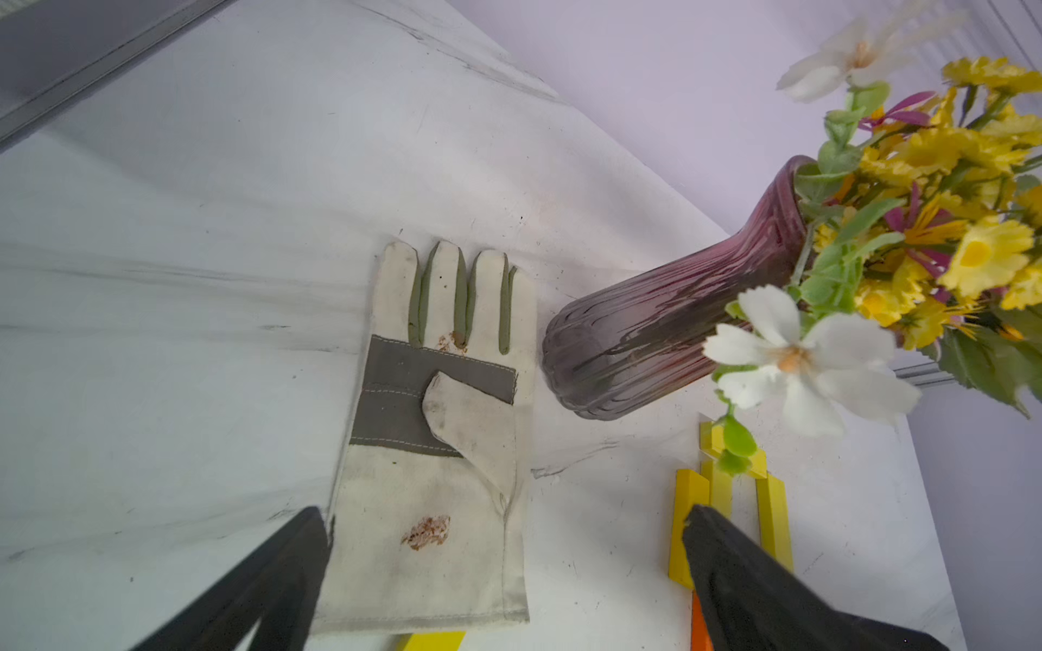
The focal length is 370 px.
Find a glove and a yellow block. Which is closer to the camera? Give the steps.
Glove: at (425, 568), depth ≈ 23.8 cm
Yellow block: at (692, 484), depth ≈ 35.4 cm
Comparison: 23.8 < 35.4
Closer to the camera: glove
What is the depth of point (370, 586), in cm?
22.2
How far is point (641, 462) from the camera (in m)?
0.353
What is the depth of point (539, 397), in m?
0.324
